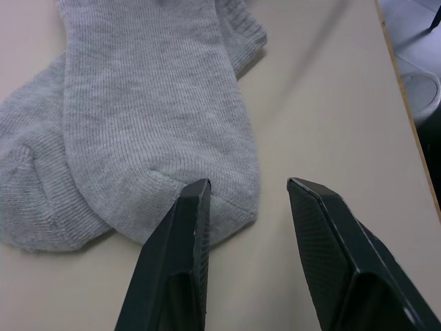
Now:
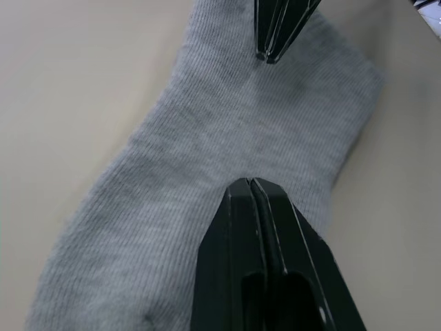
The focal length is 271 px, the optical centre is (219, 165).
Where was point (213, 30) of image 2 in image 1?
out of view
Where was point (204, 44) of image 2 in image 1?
out of view
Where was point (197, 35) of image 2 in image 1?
out of view
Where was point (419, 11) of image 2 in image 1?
out of view
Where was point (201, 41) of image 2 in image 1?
out of view
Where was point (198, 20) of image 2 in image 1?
out of view
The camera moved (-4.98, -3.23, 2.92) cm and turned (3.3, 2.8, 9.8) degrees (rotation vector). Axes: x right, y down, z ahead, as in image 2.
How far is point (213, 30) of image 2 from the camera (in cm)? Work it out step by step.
In image 1: out of view, so can't triangulate
Estimated depth ≈ 11.4 cm
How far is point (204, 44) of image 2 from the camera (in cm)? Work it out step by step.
In image 1: out of view, so can't triangulate
Estimated depth ≈ 11.3 cm
